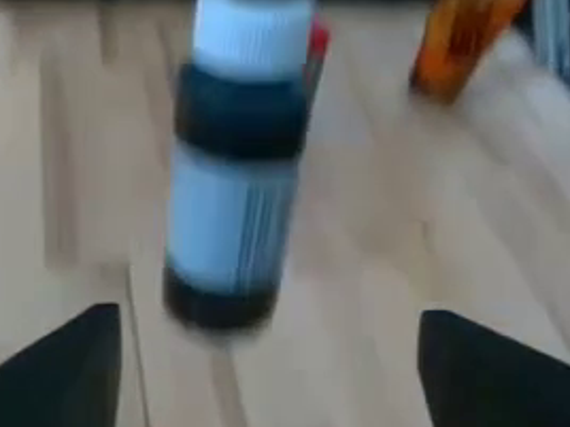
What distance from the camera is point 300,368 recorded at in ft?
1.103

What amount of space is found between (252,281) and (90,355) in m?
0.110

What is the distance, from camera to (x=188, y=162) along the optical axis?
0.575 ft

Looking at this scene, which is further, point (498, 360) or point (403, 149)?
point (403, 149)

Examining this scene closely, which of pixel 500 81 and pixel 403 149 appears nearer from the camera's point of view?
pixel 403 149

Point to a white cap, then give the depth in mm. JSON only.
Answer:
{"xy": [252, 32], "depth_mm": 155}

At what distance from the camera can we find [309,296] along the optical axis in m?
0.371

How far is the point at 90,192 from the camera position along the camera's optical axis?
1.288 ft

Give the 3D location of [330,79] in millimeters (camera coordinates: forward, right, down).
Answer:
(522, 32, -100)

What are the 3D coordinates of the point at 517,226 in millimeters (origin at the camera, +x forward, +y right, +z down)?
(442, 142, 8)

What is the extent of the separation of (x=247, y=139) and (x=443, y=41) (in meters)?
0.360

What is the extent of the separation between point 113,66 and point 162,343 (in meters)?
0.238

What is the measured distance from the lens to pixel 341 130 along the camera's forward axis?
0.481m

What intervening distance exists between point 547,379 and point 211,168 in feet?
0.348

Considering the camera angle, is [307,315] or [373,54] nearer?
[307,315]

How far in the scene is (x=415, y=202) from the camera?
17.37 inches

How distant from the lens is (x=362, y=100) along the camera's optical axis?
511 mm

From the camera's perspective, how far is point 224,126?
0.164 meters
